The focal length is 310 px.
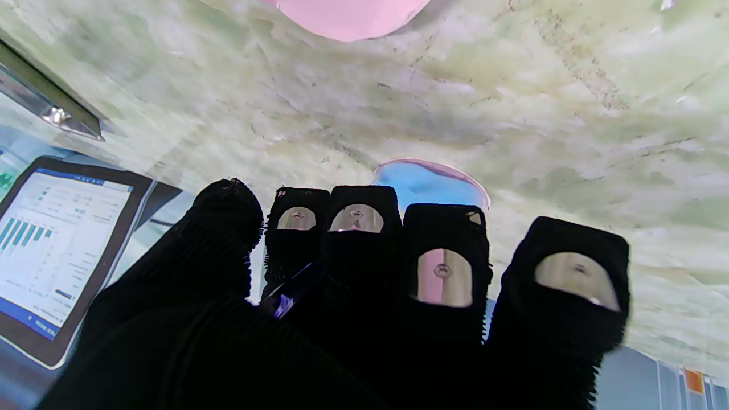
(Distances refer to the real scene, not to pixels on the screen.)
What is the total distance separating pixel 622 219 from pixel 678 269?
0.064 meters

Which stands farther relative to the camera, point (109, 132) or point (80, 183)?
point (80, 183)

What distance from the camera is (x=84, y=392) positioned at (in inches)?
1.71

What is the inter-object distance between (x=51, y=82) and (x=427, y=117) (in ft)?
1.252

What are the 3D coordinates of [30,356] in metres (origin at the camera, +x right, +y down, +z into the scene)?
(-0.576, 0.266, 0.530)

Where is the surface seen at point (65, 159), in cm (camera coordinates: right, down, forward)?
(-72.6, -10.8, 75.4)

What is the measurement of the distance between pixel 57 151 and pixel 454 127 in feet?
3.328

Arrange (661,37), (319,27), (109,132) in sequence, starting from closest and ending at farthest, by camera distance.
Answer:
1. (661,37)
2. (319,27)
3. (109,132)

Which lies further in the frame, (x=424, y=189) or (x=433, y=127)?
(x=424, y=189)

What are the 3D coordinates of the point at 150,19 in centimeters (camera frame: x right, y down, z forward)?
(-12.0, -10.5, 17.5)

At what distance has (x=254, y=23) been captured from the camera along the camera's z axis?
0.151m

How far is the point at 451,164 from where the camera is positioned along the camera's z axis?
18.7 centimetres

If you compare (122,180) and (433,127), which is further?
(122,180)

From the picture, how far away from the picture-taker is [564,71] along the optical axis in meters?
0.116

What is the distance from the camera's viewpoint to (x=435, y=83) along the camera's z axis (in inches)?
5.62

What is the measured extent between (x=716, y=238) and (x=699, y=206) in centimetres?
3.2

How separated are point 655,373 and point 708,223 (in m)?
0.421

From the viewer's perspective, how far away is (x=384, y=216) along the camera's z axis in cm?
8.8

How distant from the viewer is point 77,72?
0.262 metres

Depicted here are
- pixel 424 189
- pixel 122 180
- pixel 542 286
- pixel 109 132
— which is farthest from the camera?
pixel 122 180

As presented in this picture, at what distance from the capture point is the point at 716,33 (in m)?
0.089

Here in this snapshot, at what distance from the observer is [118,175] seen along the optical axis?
2.323 feet
